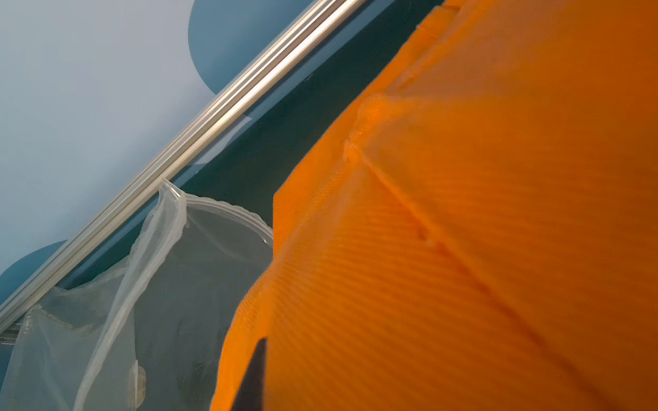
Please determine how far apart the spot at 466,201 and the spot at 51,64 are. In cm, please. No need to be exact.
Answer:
Approximately 50 cm.
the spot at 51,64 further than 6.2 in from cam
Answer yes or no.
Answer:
yes
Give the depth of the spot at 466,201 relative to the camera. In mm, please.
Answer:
Approximately 69 mm.
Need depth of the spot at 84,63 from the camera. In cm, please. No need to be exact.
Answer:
Close to 40 cm.
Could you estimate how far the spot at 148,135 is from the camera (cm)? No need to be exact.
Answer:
Maybe 51 cm.
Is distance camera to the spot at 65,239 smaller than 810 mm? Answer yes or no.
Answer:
yes
